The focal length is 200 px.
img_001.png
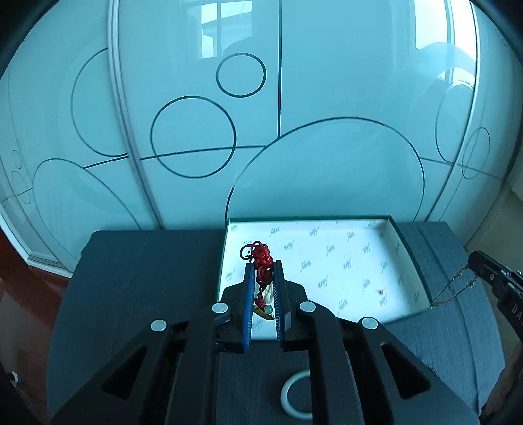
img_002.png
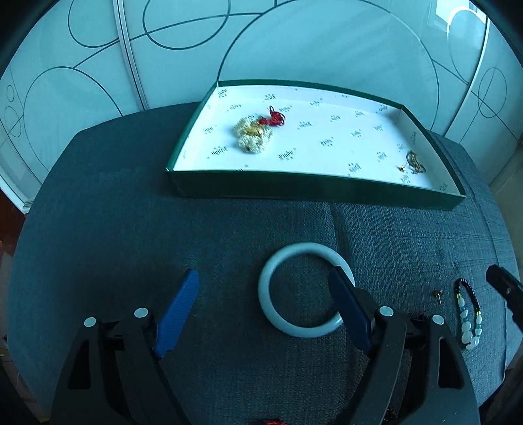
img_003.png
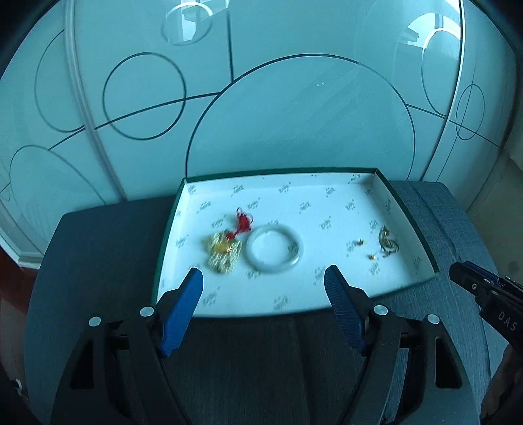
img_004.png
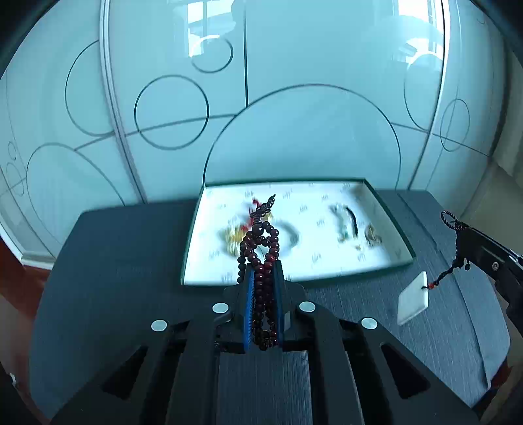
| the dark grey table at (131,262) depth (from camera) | 270 millimeters |
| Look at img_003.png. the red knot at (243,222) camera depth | 262 millimeters |
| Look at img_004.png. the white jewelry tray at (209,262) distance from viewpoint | 276 millimeters |
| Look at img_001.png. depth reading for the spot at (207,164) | 329 millimeters |
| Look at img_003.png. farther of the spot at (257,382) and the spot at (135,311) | the spot at (135,311) |
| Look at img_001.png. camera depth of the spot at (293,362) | 207 millimeters |
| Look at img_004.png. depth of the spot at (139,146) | 331 millimeters |
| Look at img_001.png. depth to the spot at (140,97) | 231 millimeters |
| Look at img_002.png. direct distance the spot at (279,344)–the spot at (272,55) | 378 millimeters |
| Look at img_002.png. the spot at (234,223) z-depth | 162 millimeters |
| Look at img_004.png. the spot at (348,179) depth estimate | 381 millimeters |
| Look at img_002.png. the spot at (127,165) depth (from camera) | 203 millimeters |
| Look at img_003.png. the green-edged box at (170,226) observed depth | 235 millimeters |
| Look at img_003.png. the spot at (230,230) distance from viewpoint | 242 millimeters |
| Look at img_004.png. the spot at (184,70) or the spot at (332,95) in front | the spot at (184,70) |
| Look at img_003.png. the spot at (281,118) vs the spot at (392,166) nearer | the spot at (281,118) |
